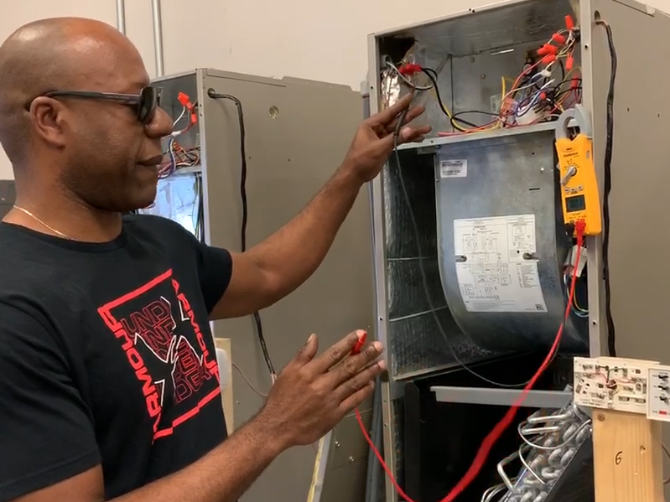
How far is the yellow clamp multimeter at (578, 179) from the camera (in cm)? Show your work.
Opposite edges: (572, 107), (586, 236)
Actual size: about 17.0 cm
Size in the image = sqrt((586 - 572)^2 + (236 - 107)^2) = 130 px
Focal length: about 820 px
Distance from the camera = focal length * actual size / size in the image = 820 * 17.0 / 130 = 107.2 cm
